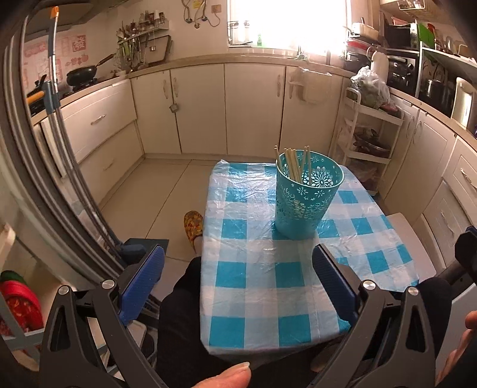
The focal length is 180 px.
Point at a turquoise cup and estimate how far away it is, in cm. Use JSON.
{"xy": [302, 205], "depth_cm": 30.5}
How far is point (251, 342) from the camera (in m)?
0.219
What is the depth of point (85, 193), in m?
0.394
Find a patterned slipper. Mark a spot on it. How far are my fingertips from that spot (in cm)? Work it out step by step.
Where the fingertips would meet: at (236, 241), depth ≈ 13.1 cm
Patterned slipper: at (193, 218), depth ≈ 81.2 cm
Ahead = object depth - fingertip depth = 81.2 - 13.1 = 68.1 cm
Right of the fingertips ≈ -19.9 cm
Down from the fingertips ≈ 7.8 cm
Straight-line distance = sqrt(ahead^2 + right^2 + down^2) = sqrt(68.1^2 + (-19.9)^2 + 7.8^2) = 71.4 cm
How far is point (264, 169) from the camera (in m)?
0.571
